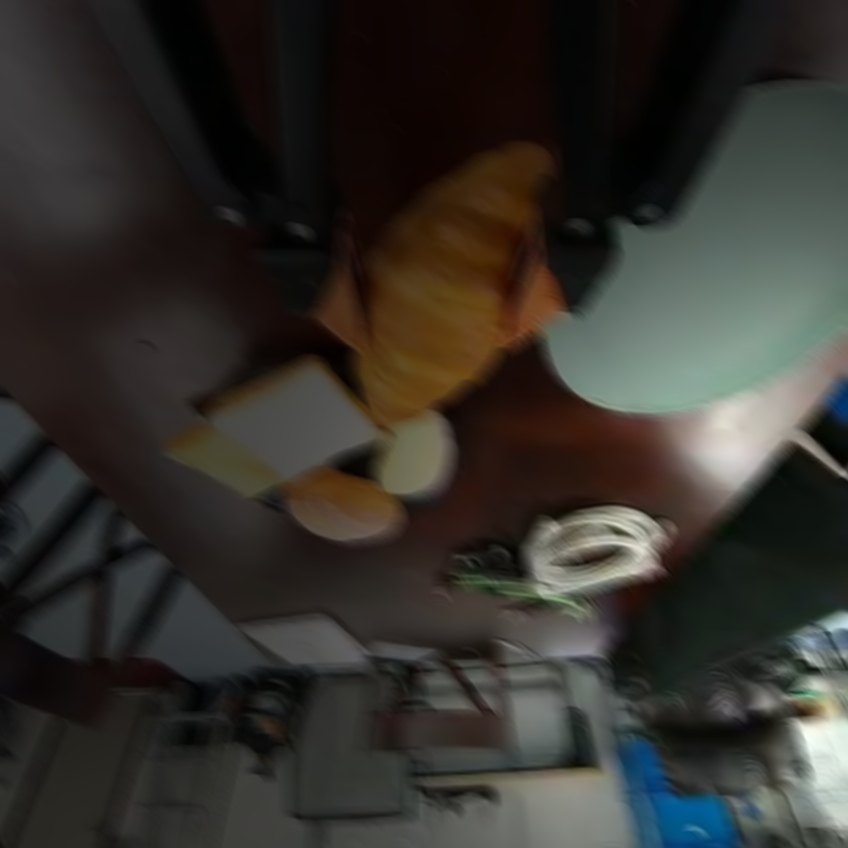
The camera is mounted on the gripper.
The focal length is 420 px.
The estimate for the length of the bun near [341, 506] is 127 mm.
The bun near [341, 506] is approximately 71 mm in width.
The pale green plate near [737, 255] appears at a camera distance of 302 mm.
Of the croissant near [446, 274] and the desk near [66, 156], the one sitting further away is the desk.
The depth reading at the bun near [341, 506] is 424 mm.
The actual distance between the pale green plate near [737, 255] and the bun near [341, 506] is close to 396 mm.
